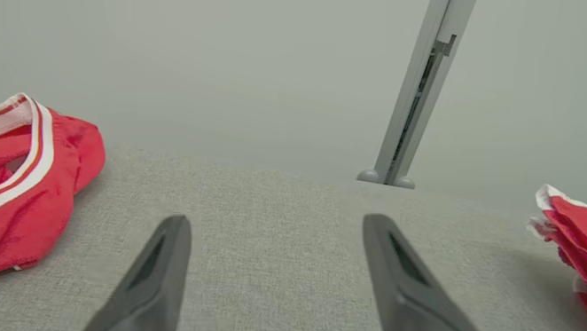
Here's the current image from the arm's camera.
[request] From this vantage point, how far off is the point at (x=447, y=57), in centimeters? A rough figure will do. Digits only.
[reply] 75
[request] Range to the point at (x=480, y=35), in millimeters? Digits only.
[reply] 734
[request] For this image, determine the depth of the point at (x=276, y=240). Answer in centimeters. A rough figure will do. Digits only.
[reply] 32
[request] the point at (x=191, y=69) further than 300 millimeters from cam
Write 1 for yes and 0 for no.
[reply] 1
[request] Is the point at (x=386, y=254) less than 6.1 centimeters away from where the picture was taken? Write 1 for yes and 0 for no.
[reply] 0
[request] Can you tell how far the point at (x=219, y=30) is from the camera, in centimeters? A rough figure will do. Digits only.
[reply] 72
